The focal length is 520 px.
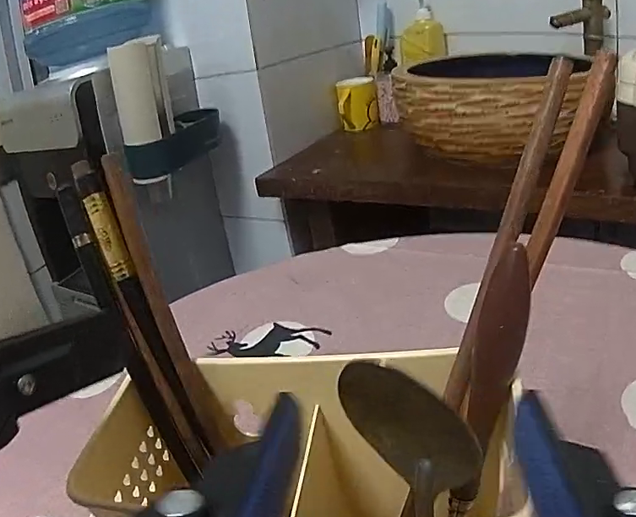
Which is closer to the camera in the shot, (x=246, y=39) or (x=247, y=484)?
(x=247, y=484)

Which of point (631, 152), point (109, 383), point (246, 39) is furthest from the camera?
point (246, 39)

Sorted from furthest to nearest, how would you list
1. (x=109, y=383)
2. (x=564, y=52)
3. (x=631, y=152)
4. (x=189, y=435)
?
(x=564, y=52)
(x=631, y=152)
(x=109, y=383)
(x=189, y=435)

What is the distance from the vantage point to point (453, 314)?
449 mm

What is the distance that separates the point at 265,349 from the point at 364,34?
951mm

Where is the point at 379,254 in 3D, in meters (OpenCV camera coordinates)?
(0.068, -0.004, 0.572)

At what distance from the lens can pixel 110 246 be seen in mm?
180

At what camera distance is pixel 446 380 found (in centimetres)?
17.0

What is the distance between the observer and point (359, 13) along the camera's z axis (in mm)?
1145

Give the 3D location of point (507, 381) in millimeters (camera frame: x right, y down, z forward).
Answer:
(58, 38, 151)

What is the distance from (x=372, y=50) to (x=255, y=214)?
45.2 centimetres

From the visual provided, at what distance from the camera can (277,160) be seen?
980 millimetres

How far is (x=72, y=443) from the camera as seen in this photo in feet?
1.259

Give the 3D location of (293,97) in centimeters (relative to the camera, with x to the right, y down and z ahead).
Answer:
(-5.4, -31.4, 98.9)

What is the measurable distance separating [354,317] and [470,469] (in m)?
0.332

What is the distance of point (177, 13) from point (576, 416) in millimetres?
960

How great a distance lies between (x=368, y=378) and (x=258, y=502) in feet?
0.222

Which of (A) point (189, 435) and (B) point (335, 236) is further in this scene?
(B) point (335, 236)

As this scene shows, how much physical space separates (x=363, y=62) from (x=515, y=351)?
116.3 centimetres

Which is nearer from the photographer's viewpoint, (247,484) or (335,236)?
(247,484)

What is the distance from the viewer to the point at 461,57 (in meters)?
0.959

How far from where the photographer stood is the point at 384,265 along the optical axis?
1.800 feet

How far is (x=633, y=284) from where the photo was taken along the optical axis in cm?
42.7
